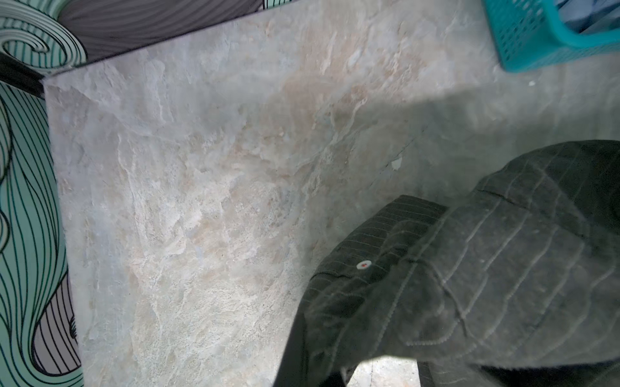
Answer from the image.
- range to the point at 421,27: 36.4 cm
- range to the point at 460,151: 34.0 cm
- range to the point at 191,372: 32.7 cm
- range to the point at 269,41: 37.4 cm
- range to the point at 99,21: 35.3 cm
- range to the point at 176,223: 35.1 cm
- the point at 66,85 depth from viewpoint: 38.5 cm
